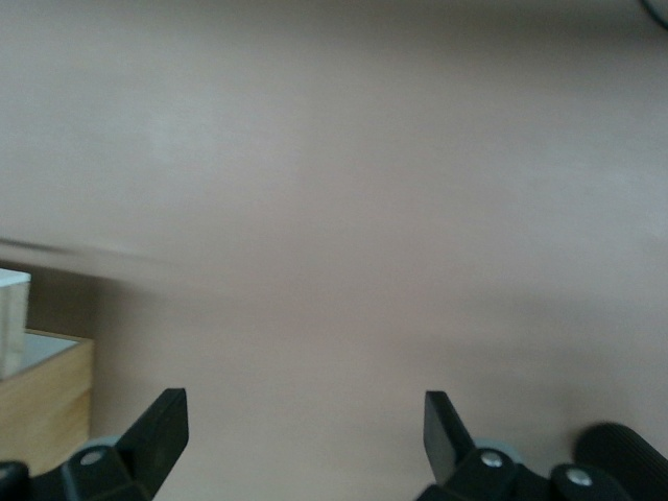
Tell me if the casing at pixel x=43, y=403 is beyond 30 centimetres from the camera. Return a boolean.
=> true
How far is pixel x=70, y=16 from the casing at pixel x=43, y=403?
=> 49.8 centimetres
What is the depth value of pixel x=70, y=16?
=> 52.6 centimetres
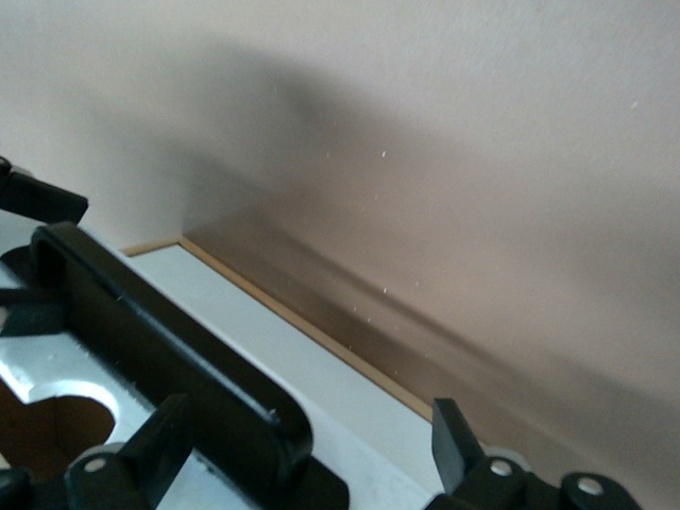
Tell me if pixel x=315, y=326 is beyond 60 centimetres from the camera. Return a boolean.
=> false
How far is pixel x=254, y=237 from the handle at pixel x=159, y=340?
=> 18.2 centimetres
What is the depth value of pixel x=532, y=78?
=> 20.0 centimetres
